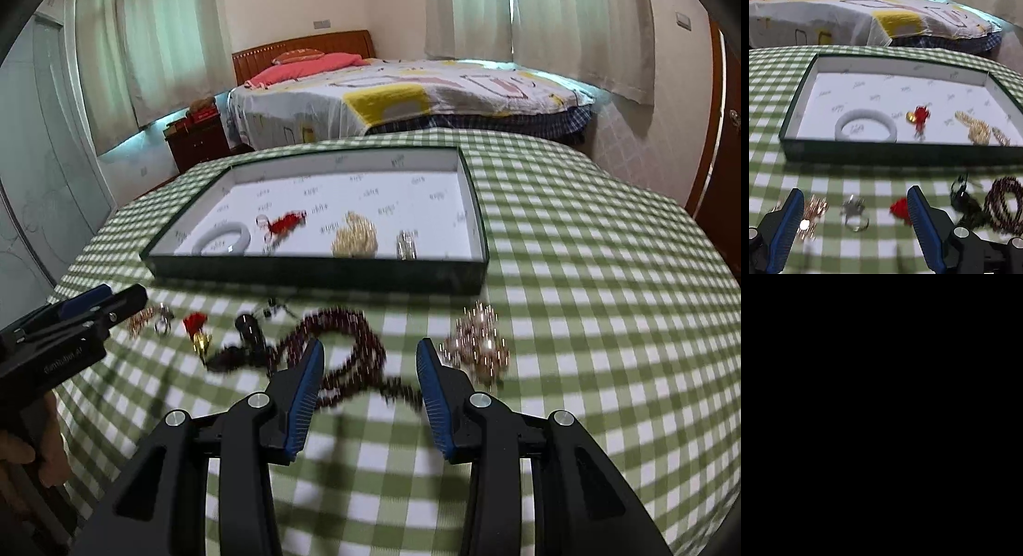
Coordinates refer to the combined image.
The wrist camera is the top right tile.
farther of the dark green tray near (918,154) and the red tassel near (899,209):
dark green tray
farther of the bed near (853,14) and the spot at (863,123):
bed near (853,14)
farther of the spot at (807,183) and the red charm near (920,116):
red charm near (920,116)
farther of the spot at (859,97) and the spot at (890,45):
spot at (890,45)
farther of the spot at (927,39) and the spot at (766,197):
spot at (927,39)
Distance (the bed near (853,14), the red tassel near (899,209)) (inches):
23.2
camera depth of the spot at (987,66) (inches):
21.9
